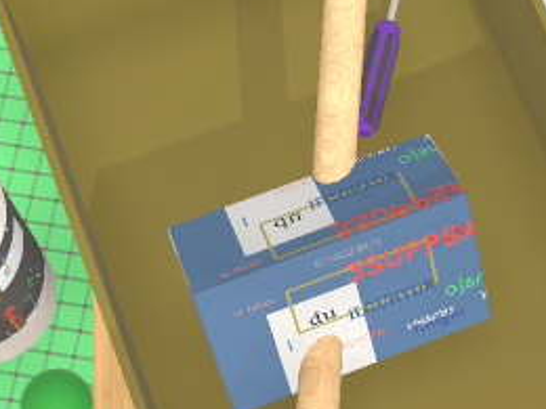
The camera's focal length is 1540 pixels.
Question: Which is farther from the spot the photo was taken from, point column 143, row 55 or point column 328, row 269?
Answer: Point column 143, row 55 is the more distant one.

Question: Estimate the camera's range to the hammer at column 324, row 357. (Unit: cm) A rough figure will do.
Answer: Around 89 centimeters.

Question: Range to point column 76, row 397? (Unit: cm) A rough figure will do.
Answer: Point column 76, row 397 sits about 91 centimeters away.

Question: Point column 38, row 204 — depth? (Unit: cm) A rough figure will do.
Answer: 99 centimeters.

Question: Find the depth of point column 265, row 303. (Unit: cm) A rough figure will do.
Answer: About 86 centimeters.

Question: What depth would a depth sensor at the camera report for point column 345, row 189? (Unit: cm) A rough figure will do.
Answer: 88 centimeters from the camera.

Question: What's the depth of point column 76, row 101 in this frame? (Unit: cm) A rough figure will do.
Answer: Roughly 101 centimeters.

